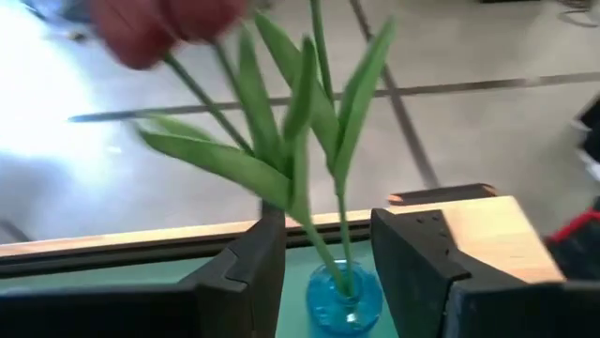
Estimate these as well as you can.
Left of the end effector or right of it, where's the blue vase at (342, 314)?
right

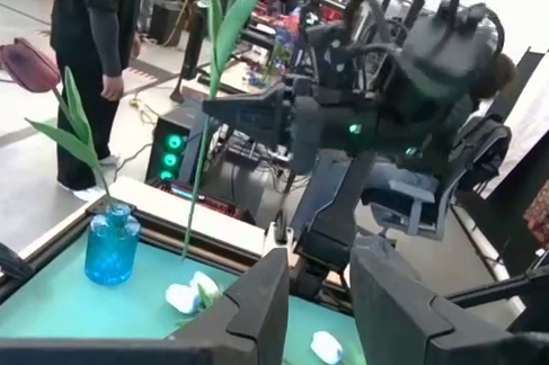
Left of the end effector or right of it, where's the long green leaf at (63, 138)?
left

